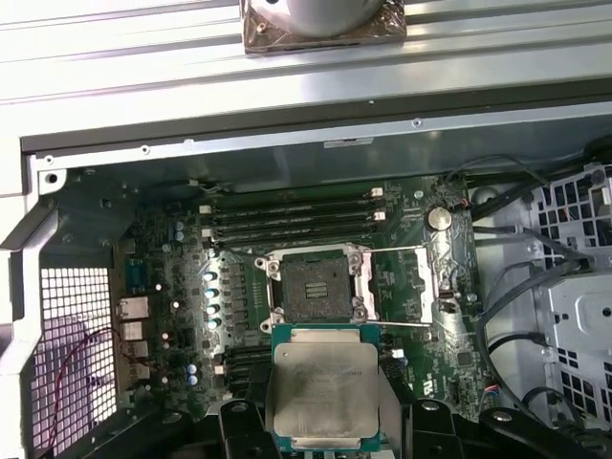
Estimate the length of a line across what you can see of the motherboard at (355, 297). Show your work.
Real span ≈ 29.7 cm
Endpoints: (127, 297), (479, 297)
Span in pixels = 479 - 127 = 352 px
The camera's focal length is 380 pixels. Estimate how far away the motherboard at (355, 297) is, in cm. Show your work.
Distance = focal length · real span / span in pixels = 380 · 29.7 / 352 = 32.1 cm
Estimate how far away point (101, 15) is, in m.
0.37
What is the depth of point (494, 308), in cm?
29.1
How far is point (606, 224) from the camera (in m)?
0.26
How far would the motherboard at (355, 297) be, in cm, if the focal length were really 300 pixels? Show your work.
Distance = focal length · real span / span in pixels = 300 · 29.7 / 352 = 25.3 cm
